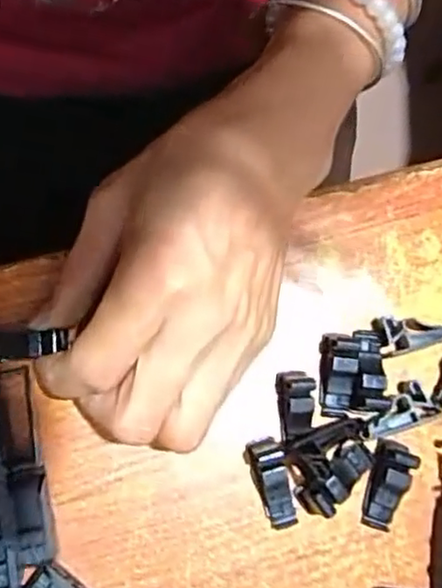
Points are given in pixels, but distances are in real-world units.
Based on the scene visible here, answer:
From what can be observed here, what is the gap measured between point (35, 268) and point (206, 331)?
8.2 cm

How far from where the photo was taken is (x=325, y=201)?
252mm

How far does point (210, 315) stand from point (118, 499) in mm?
85

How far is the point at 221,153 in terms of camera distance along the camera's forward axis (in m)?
0.197

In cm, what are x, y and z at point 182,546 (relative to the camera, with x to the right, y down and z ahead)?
(-1.5, 9.0, 22.7)

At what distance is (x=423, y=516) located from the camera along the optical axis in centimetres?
23.9

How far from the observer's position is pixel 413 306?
0.818 feet

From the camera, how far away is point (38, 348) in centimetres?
21.9

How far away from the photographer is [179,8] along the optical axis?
28.9 centimetres

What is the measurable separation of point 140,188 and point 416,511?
0.504 feet

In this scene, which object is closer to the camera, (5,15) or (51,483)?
(51,483)

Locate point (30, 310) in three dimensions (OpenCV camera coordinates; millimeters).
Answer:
(-74, 6, 233)

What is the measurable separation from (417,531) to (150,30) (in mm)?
244

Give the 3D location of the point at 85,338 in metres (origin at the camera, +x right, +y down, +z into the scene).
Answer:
(-0.043, 0.013, 0.190)

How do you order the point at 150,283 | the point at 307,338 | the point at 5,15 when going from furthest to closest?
the point at 5,15 → the point at 307,338 → the point at 150,283

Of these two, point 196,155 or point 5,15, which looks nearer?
point 196,155

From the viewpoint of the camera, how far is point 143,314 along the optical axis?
0.601ft

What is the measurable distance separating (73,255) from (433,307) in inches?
5.46

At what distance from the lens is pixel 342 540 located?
9.22 inches

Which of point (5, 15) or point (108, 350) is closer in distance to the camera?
point (108, 350)

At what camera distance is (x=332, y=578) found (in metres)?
0.231

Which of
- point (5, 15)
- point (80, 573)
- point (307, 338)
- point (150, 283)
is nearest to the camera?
point (150, 283)
